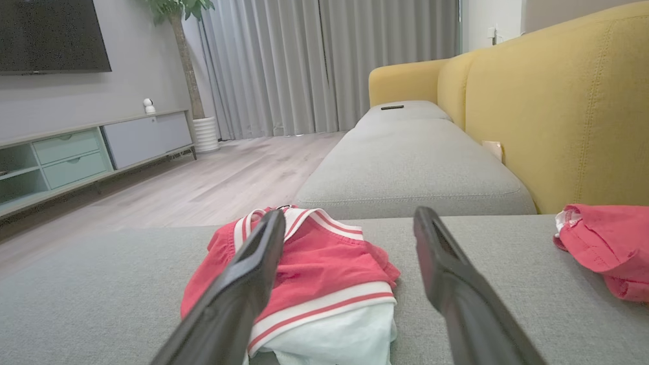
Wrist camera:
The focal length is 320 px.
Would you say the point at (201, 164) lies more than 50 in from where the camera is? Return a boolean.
true

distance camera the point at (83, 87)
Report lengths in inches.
98.8 in

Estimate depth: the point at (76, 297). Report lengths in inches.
15.4 in

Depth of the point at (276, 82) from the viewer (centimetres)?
400.1 cm

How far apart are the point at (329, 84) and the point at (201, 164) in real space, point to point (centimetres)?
176.9 cm

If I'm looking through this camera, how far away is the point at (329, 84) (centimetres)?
386.6 cm

